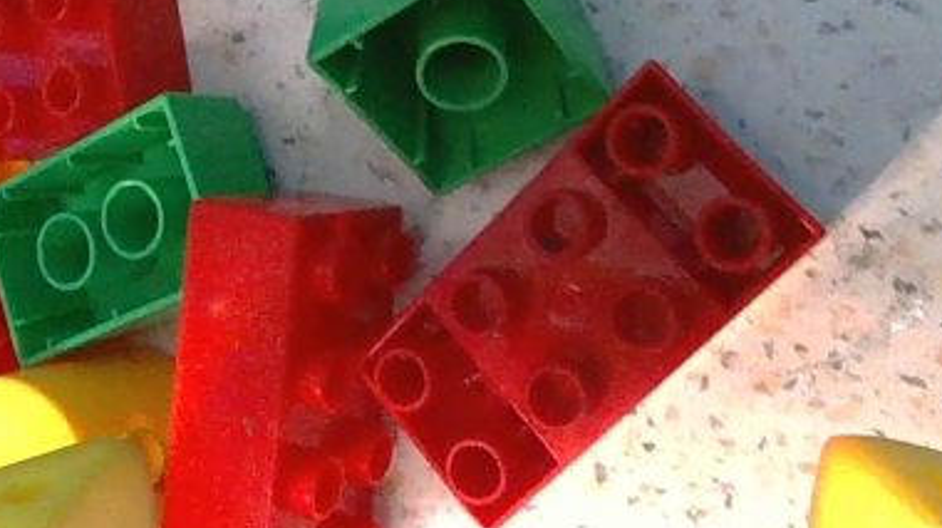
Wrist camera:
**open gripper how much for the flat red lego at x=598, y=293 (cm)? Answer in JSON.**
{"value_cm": 3.1}

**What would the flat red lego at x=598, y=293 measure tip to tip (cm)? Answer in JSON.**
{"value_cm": 6.2}

